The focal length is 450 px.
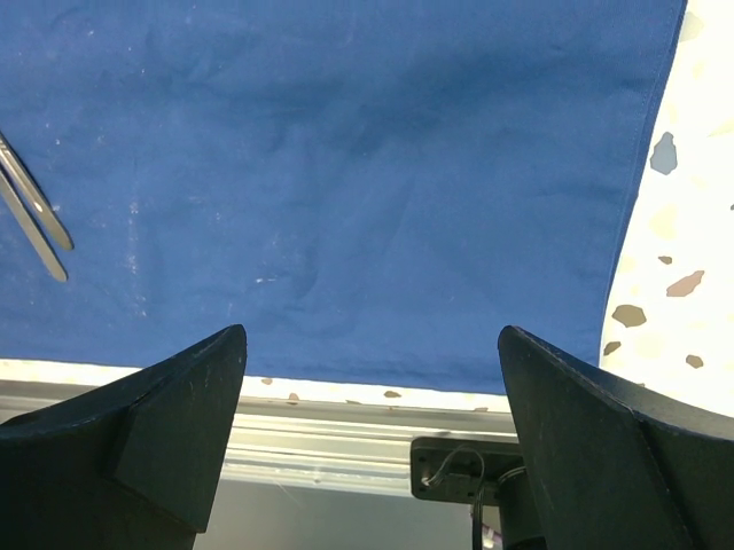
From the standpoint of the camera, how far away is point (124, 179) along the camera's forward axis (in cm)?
26.3

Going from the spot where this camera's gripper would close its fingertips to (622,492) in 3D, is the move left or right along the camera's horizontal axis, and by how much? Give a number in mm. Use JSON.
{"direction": "right", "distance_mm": 43}

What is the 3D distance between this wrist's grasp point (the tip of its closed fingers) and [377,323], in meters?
0.146

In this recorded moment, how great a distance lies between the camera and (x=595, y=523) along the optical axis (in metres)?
0.085

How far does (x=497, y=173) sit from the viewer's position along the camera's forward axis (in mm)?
233

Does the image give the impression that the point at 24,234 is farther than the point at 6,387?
No

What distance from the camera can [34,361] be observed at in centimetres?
37.5

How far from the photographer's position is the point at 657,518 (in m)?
0.068

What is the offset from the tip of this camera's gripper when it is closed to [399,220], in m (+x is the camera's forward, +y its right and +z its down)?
(0.107, 0.015, -0.053)

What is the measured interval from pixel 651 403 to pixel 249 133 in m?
0.221

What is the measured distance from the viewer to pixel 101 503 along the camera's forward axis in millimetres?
71

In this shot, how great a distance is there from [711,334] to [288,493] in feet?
1.184

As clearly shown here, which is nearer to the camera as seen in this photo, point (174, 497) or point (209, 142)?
point (174, 497)

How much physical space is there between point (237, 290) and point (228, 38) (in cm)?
15.1

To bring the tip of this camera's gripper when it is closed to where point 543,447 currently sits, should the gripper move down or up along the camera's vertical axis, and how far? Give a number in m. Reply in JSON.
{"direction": "down", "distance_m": 0.023}

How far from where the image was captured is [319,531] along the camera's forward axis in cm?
44.2

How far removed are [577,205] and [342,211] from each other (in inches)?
5.00

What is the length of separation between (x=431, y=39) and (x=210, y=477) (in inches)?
7.57

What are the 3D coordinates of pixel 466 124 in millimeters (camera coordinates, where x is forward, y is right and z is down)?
(221, 44, -77)

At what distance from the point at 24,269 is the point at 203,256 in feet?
0.463

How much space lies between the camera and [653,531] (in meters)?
0.070

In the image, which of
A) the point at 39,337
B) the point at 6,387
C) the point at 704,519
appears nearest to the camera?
the point at 704,519

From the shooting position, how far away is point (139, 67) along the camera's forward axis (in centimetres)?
22.3

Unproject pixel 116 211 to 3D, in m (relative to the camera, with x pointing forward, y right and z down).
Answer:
(0.277, -0.161, -0.044)

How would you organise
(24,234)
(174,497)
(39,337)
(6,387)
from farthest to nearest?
(6,387) → (39,337) → (24,234) → (174,497)

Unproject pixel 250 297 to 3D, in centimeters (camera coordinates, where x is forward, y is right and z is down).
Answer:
(29.9, -8.3, 1.0)

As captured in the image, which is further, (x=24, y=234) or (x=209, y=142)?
(x=24, y=234)
